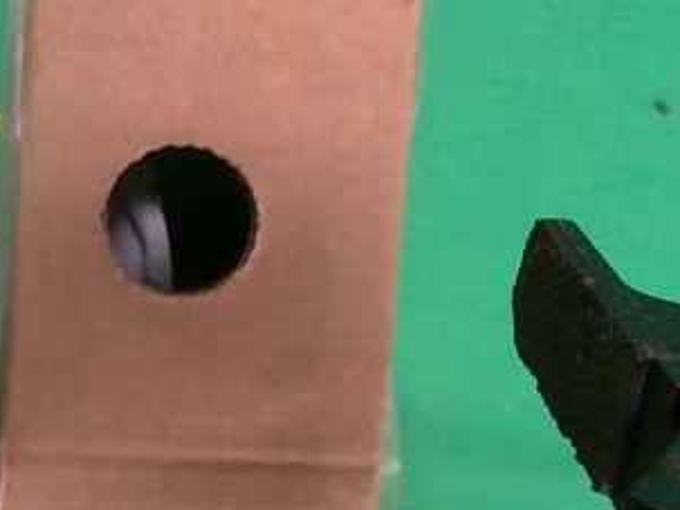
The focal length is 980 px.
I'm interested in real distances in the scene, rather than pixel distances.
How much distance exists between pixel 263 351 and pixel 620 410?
0.044 m

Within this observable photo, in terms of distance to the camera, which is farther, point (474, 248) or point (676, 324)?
point (474, 248)

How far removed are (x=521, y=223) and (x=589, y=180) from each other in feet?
0.114

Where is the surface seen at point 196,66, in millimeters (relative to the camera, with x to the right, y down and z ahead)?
(-19, -25, 127)

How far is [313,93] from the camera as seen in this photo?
5.16 inches

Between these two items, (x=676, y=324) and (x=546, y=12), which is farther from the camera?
(x=546, y=12)

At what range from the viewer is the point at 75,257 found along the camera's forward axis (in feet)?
0.411

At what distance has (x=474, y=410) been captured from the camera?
1.435 feet

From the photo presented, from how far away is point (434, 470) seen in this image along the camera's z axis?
435 millimetres

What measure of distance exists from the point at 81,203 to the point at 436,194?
0.309 metres

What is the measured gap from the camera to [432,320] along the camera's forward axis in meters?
0.428

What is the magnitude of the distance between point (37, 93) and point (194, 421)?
4.8 centimetres

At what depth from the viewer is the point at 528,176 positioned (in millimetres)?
434

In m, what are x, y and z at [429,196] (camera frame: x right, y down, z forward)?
(0.035, -0.025, 0.424)

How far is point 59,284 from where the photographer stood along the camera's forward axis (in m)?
0.125

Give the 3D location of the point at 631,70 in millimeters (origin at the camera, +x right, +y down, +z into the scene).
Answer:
(121, -79, 443)

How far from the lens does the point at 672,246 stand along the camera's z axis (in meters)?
0.454

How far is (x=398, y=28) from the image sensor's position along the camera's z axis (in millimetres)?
134

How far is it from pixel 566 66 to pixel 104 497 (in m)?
0.348
